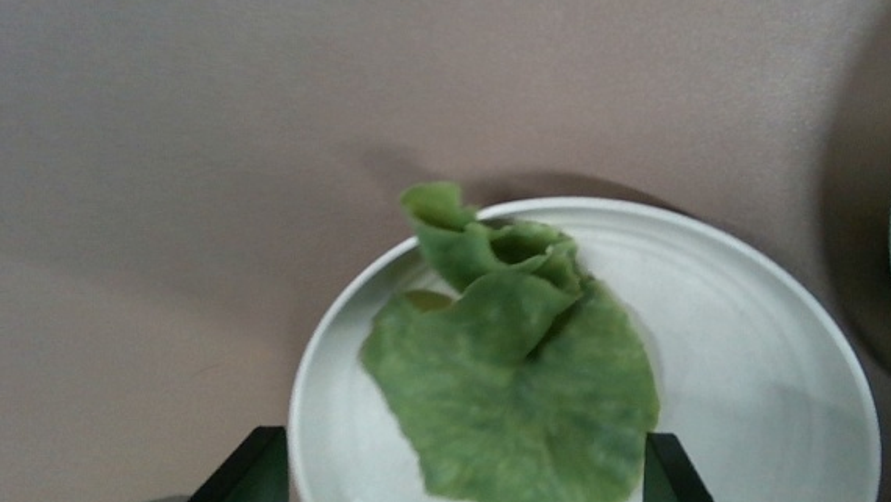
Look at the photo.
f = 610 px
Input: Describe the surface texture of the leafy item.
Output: It is slightly wrinkled and mottled, with curled, wavy folds at its upper end.
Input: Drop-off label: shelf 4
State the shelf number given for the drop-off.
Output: Shelf 4
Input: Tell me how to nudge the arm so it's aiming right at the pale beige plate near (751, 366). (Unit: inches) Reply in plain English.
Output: Move the gripper 3.7 in right and 0.5 in up.
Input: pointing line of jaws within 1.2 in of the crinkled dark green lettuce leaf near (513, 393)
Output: yes
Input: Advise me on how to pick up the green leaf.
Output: Grip it gently by the folded, curled end so that it doesn't tear or get crushed.
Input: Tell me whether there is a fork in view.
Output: No, there is no fork in view.
